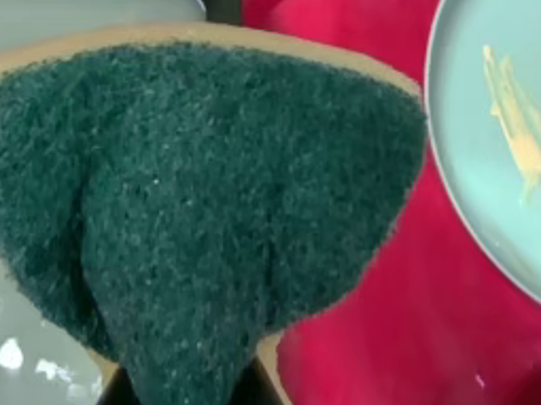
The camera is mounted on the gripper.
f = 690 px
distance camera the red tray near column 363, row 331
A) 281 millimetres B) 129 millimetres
A
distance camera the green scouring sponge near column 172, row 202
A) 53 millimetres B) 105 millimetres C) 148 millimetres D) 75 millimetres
D
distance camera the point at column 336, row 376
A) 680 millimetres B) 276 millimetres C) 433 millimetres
B
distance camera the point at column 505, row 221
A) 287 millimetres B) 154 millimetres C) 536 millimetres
A
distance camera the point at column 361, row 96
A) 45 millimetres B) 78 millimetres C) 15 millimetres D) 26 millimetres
B
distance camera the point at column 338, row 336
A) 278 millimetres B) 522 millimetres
A
